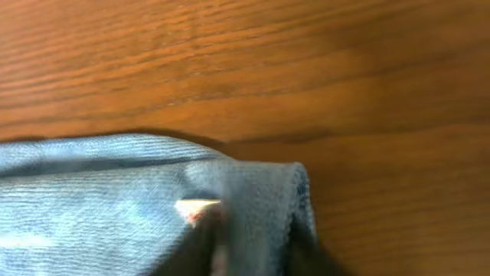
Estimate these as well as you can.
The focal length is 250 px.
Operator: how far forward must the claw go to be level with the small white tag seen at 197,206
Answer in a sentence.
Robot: Along the tool axis, the small white tag seen at 197,206 sits beyond the tool tip by 1.4 centimetres.
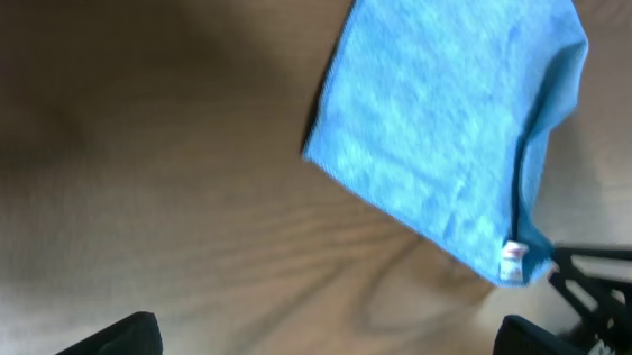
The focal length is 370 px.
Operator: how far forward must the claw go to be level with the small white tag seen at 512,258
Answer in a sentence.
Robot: Along the tool axis, the small white tag seen at 512,258 sits beyond the tool tip by 20.8 centimetres.
